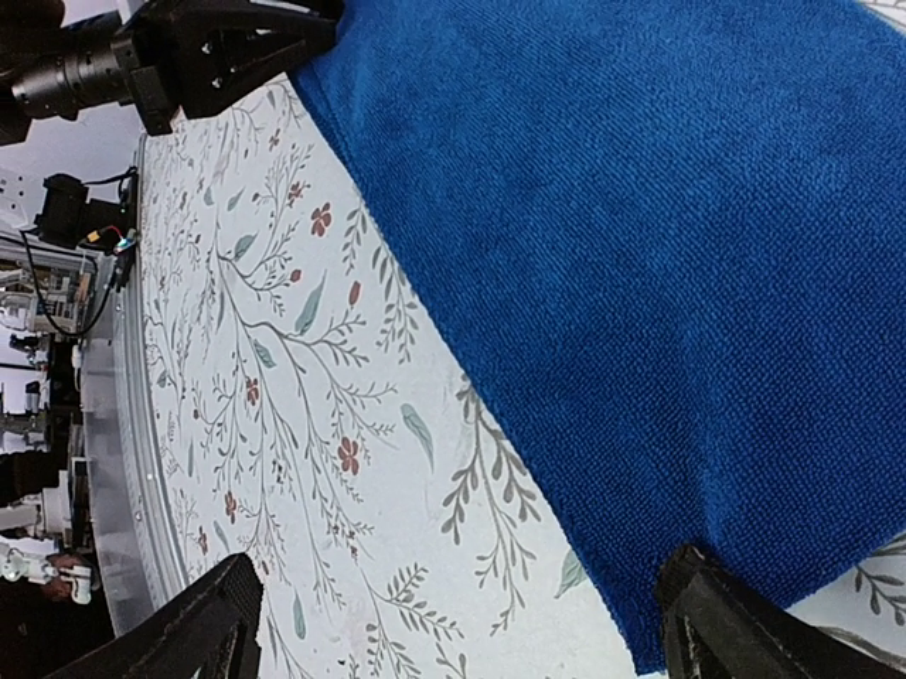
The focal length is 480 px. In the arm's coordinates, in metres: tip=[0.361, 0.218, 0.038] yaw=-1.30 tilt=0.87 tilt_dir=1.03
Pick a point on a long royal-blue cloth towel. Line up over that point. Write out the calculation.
Long royal-blue cloth towel: at (637, 204)
Where the gripper would land: (544, 544)
Offset right in the image ≈ 0.034 m
Offset up in the image ≈ 0.082 m
Image right, in the arm's axes = (cos(yaw), sin(yaw)) = (cos(-1.30), sin(-1.30)) = (0.267, -0.964)
Image up, in the arm's axes = (-sin(yaw), cos(yaw)) = (0.964, 0.267)
Move = offset right * image right + offset up * image up = 0.034 * (0.267, -0.964) + 0.082 * (0.964, 0.267) = (0.088, -0.011) m
Target = tip + move = (0.361, 0.218) + (0.088, -0.011) = (0.449, 0.207) m
Length of the move = sqrt(0.088^2 + (-0.011)^2) = 0.089 m
Lined up to begin with (within 0.02 m)? 0.089 >= 0.02, so no
